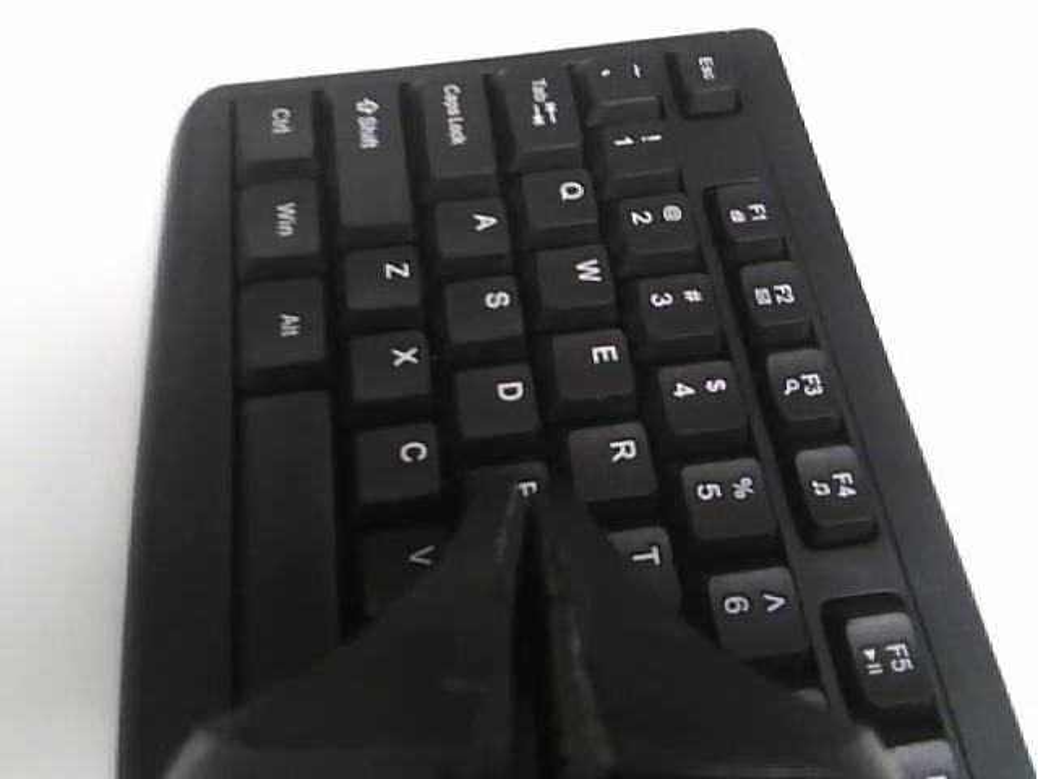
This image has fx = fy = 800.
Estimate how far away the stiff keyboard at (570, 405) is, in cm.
15.0
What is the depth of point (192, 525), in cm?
14.2
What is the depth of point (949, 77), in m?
0.203
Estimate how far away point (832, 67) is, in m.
0.203
